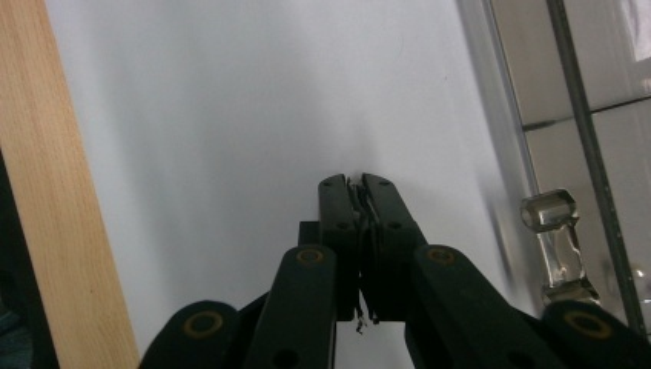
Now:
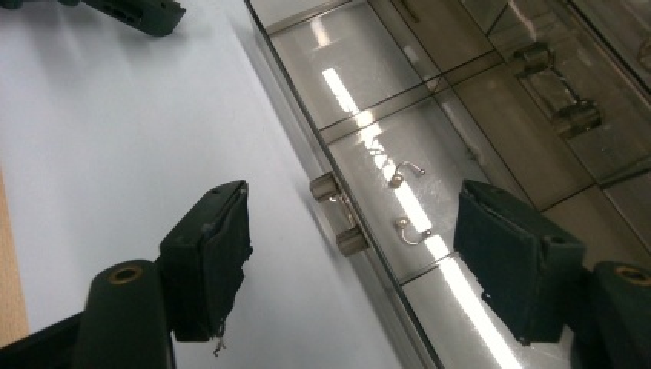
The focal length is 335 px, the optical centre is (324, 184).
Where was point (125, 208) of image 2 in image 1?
[232, 162]
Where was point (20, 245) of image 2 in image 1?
[102, 185]
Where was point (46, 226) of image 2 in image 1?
[131, 167]
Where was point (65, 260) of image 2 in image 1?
[157, 217]
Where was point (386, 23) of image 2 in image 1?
out of view
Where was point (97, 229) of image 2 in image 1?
[196, 185]
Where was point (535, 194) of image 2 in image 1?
out of view
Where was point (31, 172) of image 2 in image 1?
[105, 85]
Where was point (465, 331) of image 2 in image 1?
out of view
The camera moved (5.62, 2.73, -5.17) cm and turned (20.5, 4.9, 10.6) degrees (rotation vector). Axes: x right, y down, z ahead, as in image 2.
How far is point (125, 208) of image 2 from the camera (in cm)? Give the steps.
Same point in image 1: (232, 162)
Lens distortion: small
With the camera's turn undone = (232, 162) rotated by (-20.5, -4.9, -10.6) degrees = (204, 307)
Disparity in y = 307 - 208 = 99 px
Pixels from centre = 307 - 184 = 123 px
Depth = (focal length × move down - pixels from centre × move ahead) / disparity = (335 × 2.73 - 123 × (-5.17)) / 99 = (914.55 - (-635.91)) / 99 = 1550.46 / 99 = 15.7 cm
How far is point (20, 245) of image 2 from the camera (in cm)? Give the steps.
Same point in image 1: (102, 185)
Lens distortion: small
With the camera's turn undone = (102, 185) rotated by (-20.5, -4.9, -10.6) degrees = (50, 367)
Disparity in y = 367 - 245 = 122 px
Pixels from centre = 367 - 184 = 183 px
Depth = (focal length × move down - pixels from centre × move ahead) / disparity = (335 × 2.73 - 183 × (-5.17)) / 122 = (914.55 - (-946.11)) / 122 = 1860.66 / 122 = 15.3 cm
